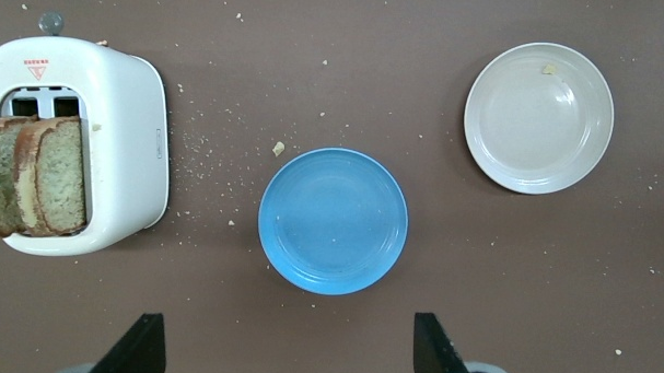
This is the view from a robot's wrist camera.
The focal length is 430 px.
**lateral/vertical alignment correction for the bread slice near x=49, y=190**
227 mm left, 19 mm up

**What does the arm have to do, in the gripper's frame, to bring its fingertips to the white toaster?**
259 mm left, 125 mm up, 259 mm forward

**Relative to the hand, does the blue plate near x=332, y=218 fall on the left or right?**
Right

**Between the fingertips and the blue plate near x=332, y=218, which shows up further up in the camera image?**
The blue plate near x=332, y=218

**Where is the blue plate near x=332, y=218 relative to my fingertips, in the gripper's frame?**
29 mm right, 51 mm down, 415 mm forward

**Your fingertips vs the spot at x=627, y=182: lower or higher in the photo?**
Lower

